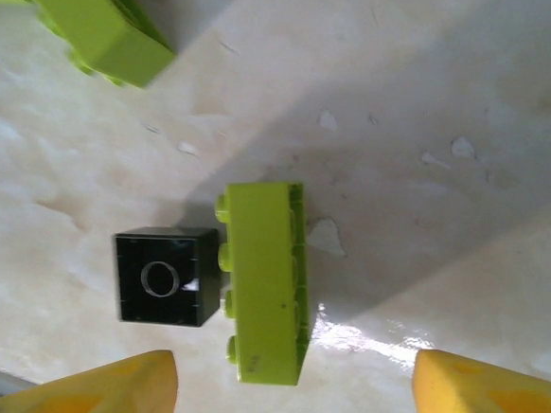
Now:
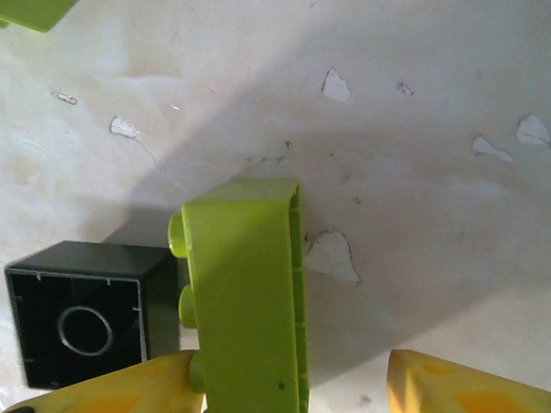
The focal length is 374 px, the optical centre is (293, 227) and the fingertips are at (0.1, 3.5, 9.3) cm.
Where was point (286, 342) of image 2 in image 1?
[287, 275]
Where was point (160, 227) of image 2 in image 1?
[208, 217]
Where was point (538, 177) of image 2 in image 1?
[469, 179]
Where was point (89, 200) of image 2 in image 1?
[161, 197]
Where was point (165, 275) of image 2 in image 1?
[211, 243]
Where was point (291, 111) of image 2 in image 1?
[297, 136]
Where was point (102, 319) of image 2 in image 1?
[170, 270]
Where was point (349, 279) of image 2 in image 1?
[339, 254]
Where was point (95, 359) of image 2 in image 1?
[164, 299]
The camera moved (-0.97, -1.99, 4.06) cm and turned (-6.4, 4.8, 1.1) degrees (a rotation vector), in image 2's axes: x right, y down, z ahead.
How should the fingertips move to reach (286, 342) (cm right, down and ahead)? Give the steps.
In image 1: (287, 275)
Lens distortion: small
Without the rotation = (287, 275) rotated by (6.4, -4.8, -1.1) degrees = (256, 233)
Disparity in y = 233 - 342 = -109 px
Pixels from centre = 233 - 227 = 6 px
Depth = (focal length · move down - pixels from centre · move ahead) / disparity = (374 · (-1.99) - 6 · 4.06) / (-109) = (-744.26 - 24.36) / (-109) = -768.62 / (-109) = 7.1 cm
Right of the camera = (x - centre x) · depth / focal length = (286 - 293) · 7.1 / 374 = -0.1 cm
Down from the camera = (y - centre y) · depth / focal length = (342 - 227) · 7.1 / 374 = 2.2 cm
From the fingertips = (right, down, depth) - fingertips = (-0.1, 2.2, 7.1) - (0.1, 3.5, 9.3) = (-0.2, -1.3, -2.2) cm
Between the fingers? no
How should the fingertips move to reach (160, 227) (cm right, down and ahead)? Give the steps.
In image 1: (208, 217)
Lens distortion: small
Without the rotation = (208, 217) rotated by (6.4, -4.8, -1.1) degrees = (173, 176)
Disparity in y = 176 - 227 = -51 px
Pixels from centre = 176 - 227 = -51 px
Depth = (focal length · move down - pixels from centre · move ahead) / disparity = (374 · (-1.99) - (-51) · 4.06) / (-51) = (-744.26 - (-207.06)) / (-51) = -537.2 / (-51) = 10.5 cm
Right of the camera = (x - centre x) · depth / focal length = (160 - 293) · 10.5 / 374 = -3.7 cm
Down from the camera = (y - centre y) · depth / focal length = (227 - 227) · 10.5 / 374 = 0.0 cm
From the fingertips = (right, down, depth) - fingertips = (-3.7, 0.0, 10.5) - (0.1, 3.5, 9.3) = (-3.8, -3.5, 1.2) cm
Between the fingers? no
